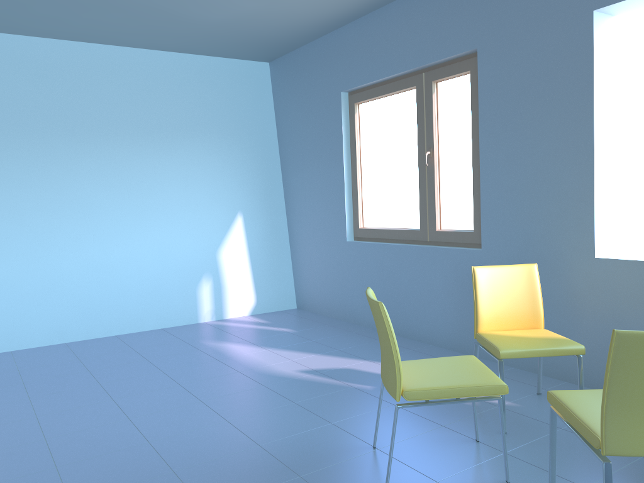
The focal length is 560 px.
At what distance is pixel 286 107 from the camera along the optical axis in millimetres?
5484

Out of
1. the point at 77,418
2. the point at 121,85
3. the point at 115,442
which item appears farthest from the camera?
the point at 121,85

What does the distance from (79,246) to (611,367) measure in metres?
4.15

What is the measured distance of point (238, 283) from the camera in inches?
209

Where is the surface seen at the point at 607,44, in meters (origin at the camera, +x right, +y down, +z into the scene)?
(1.49, -1.03, 2.92)

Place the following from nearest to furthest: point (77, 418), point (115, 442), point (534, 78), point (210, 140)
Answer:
point (115, 442) < point (77, 418) < point (534, 78) < point (210, 140)

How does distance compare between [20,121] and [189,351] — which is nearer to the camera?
[189,351]

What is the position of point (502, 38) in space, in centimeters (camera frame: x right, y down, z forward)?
(107, -121, 331)

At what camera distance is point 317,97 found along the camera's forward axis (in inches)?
197

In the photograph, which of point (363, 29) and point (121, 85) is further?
point (121, 85)

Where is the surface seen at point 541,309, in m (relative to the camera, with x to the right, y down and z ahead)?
(1.12, 0.35, 2.85)

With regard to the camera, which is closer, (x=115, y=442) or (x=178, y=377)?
(x=115, y=442)

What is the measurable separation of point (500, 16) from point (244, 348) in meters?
2.81

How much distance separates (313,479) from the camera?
7.07ft

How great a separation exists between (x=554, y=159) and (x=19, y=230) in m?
3.88

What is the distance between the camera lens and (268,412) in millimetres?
2857

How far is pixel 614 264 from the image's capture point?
2848 millimetres

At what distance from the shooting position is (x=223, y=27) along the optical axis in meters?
4.52

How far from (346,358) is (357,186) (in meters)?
1.57

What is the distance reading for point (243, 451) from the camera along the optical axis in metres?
2.43

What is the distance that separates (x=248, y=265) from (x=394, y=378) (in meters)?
3.48

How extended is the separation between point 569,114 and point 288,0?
2.12m

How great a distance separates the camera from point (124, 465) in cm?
234
